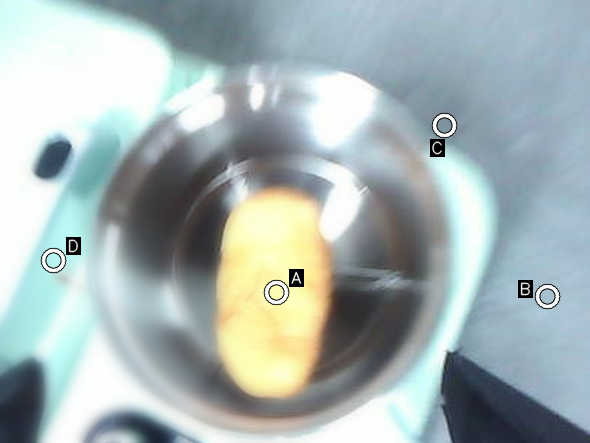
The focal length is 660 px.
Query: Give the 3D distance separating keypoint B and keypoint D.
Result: 28.1 cm
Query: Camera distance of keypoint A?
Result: 27.7 cm
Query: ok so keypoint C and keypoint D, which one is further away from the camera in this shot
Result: keypoint C
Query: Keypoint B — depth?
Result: 40.3 cm
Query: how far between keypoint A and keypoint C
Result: 20.1 cm
